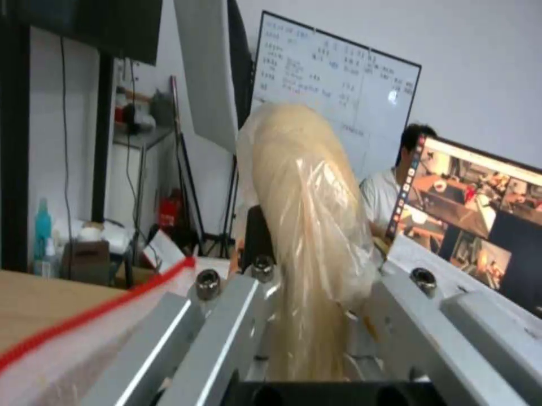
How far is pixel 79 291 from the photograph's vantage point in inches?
24.15

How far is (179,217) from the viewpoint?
2739 mm

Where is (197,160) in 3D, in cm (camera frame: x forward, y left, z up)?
(279.6, 75.8, 31.7)

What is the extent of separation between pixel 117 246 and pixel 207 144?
5.722ft

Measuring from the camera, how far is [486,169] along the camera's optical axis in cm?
99.8

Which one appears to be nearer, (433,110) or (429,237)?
(429,237)

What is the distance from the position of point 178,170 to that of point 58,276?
74.02 inches

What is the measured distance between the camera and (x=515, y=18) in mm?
2659

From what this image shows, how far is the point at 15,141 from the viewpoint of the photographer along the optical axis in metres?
0.672

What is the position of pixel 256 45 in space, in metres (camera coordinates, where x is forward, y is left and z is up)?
(2.586, 0.149, 1.110)

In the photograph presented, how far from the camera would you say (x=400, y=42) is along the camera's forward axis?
2645mm

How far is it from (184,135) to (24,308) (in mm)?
2313

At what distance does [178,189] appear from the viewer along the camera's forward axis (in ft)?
9.282

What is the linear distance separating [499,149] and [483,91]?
526 millimetres

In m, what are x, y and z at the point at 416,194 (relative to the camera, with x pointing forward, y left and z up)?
(1.147, -0.607, 0.024)

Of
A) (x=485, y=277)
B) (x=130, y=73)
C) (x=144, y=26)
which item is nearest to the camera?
(x=485, y=277)

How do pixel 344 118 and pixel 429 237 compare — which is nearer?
pixel 429 237

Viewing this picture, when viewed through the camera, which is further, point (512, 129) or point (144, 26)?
point (512, 129)

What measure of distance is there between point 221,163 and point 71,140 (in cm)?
179.0

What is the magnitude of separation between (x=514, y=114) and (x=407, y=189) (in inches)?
105.48

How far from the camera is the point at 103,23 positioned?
879 millimetres

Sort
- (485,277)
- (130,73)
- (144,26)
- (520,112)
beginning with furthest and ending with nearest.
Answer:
(520,112) → (130,73) → (144,26) → (485,277)

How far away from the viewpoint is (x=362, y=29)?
8.528 ft
